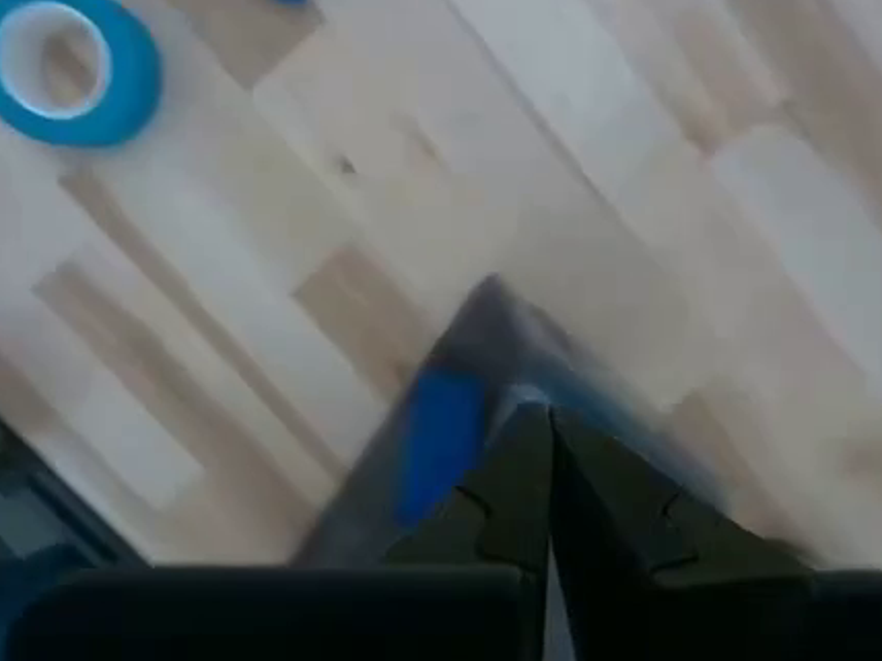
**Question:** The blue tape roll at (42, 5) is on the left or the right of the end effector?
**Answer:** Hmm, left.

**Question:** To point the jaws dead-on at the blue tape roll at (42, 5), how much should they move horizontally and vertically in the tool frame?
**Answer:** It's 17.8 cm to the left and 7.7 cm up in the gripper's frame.

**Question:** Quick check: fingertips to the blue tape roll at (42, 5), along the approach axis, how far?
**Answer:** About 18.1 cm along the axis.

